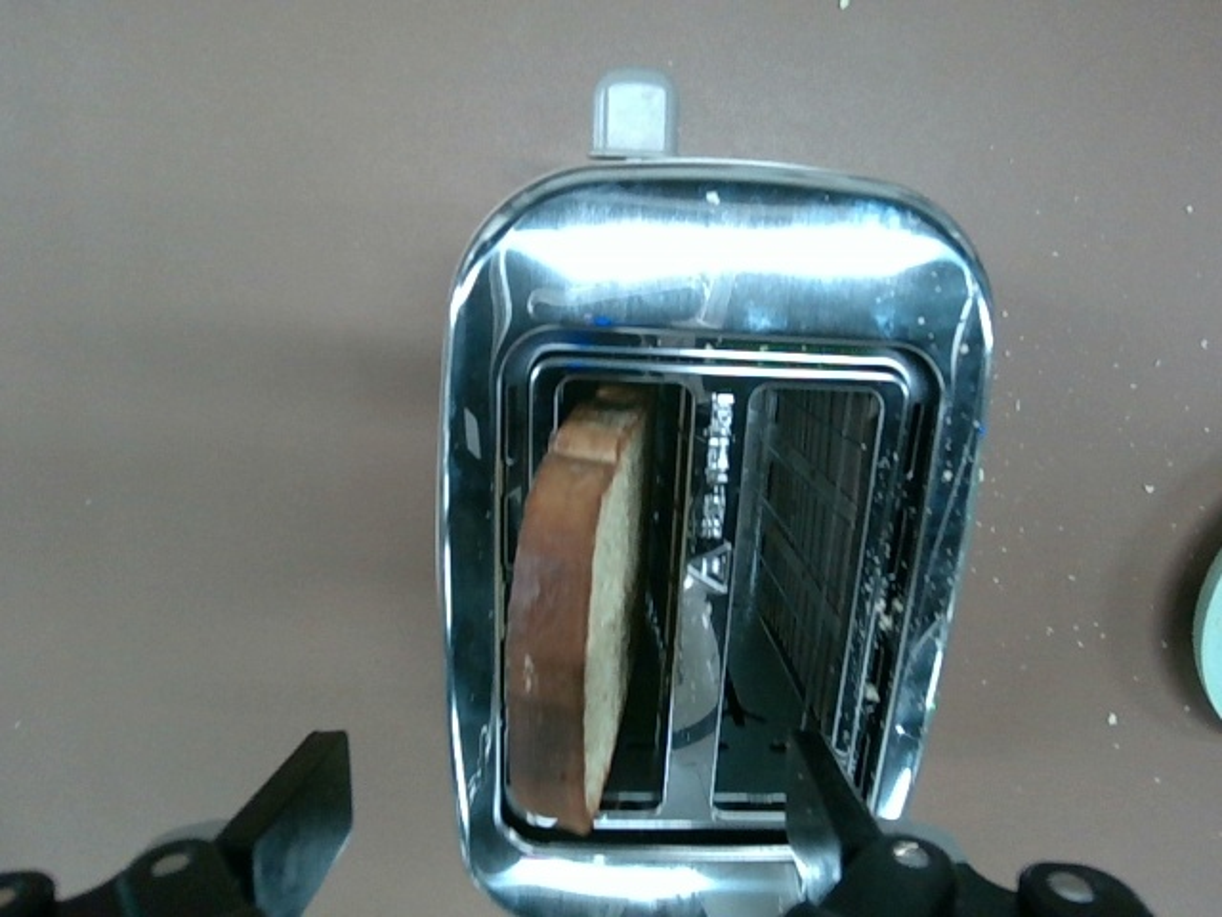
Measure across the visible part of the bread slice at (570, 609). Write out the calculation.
Actual span ~ 10.8 cm
Opposite edges: (552, 819), (589, 404)
Span in the image = sqrt((589 - 552)**2 + (819 - 404)**2) = 417 px
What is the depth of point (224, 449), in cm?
38.1
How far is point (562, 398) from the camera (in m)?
0.205
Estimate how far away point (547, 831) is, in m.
0.235
